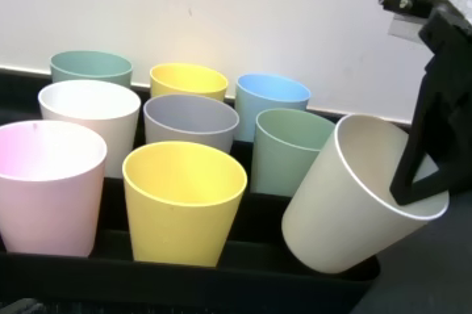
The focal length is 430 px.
To keep the pink cup near <40, 157> from colliding with the white cup near <346, 220>, which sideways direction in the image should it not be moved, right or left?
[1] right
[2] left
1

Which side edge of the image does the pink cup near <40, 157> manage to be nearer to than the yellow cup near <186, 178>, right or left?
[1] right
[2] left
2

To slide the yellow cup near <186, 178> away from the white cup near <346, 220>, which way should I push it, left or right, from the camera's view?
[1] left
[2] right
1

